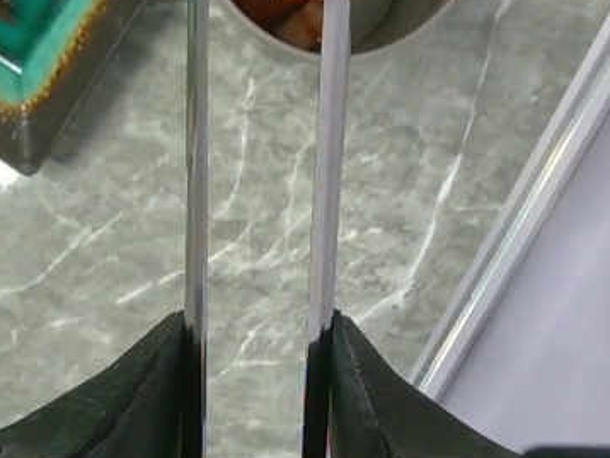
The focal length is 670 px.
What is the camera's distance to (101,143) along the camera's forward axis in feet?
1.283

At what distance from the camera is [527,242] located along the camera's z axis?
0.428 m

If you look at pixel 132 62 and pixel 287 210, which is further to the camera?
pixel 287 210

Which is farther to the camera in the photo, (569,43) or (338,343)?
(569,43)

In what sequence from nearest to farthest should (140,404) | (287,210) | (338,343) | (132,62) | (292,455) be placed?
(140,404) → (338,343) → (132,62) → (287,210) → (292,455)

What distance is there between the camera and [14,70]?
1.198 ft

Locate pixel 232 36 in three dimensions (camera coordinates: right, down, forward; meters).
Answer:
(-0.041, -0.109, 0.383)

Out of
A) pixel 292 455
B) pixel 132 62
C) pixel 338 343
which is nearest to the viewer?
pixel 338 343

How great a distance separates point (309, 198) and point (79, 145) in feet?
0.457

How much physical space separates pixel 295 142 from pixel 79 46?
0.131 metres

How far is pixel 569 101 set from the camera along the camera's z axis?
40.6cm

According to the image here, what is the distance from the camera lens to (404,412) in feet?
0.293

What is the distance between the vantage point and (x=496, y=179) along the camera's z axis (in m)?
0.414

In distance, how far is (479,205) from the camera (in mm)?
417

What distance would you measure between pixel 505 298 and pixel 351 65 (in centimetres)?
17.8

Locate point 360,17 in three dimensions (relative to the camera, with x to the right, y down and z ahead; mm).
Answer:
(30, -113, 364)

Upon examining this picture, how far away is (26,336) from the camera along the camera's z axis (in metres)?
0.416

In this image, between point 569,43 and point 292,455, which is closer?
point 569,43

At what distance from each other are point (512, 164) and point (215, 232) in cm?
18.5

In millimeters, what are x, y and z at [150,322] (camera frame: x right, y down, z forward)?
(-97, 59, 420)

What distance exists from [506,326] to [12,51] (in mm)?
341

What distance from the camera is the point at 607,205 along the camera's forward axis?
0.424 meters

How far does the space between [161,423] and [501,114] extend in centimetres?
34.1
